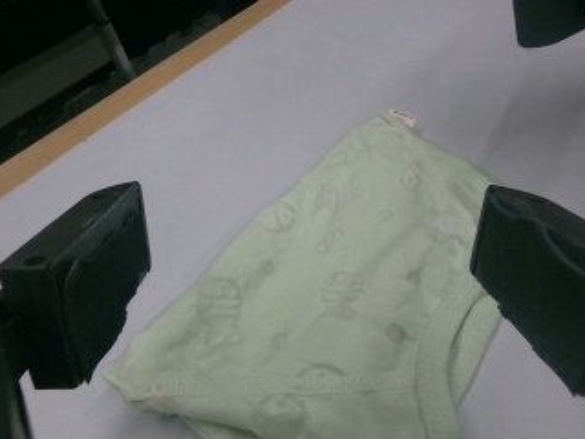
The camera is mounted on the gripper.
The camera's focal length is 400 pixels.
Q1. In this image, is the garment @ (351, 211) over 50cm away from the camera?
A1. no

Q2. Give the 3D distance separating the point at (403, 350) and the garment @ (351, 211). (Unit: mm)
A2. 86mm

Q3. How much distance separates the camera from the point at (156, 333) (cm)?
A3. 16.6cm

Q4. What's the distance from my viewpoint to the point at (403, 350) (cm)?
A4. 16.2cm

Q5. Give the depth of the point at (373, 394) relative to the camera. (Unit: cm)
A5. 14.9cm

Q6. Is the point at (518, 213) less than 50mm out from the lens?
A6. no

